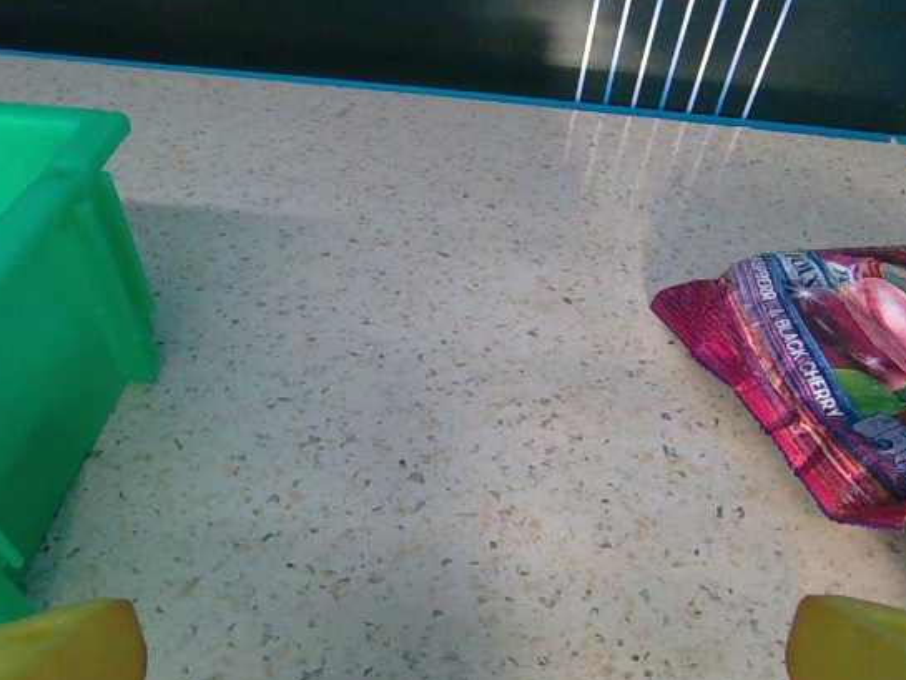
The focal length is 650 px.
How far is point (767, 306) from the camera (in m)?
0.227
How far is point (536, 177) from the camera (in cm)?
33.4
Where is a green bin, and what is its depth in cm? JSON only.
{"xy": [37, 330], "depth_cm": 15.9}
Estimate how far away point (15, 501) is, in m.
0.160
